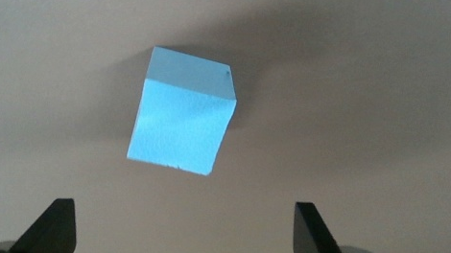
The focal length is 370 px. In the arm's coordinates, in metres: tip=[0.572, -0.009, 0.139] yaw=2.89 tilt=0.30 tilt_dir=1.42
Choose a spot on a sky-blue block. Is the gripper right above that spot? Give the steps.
Sky-blue block: pixel (187, 106)
Where the gripper would land: (187, 132)
Error right in the picture ~ 0.000 m
Error up in the picture ~ 0.019 m
Picture right, in the arm's axes = (cos(yaw), sin(yaw)) = (cos(2.89), sin(2.89)) = (-0.969, 0.249)
Picture up, in the arm's axes = (-sin(yaw), cos(yaw)) = (-0.249, -0.969)
Move = error right * picture right + error up * picture up = 0.000 * (-0.969, 0.249) + 0.019 * (-0.249, -0.969) = (-0.005, -0.018) m
Goal = tip + move = (0.572, -0.009) + (-0.005, -0.018) = (0.567, -0.027) m
Length of the move = sqrt((-0.005)**2 + (-0.018)**2) = 0.019 m
Lined up (within 0.02 m)? 0.019 < 0.02, so yes
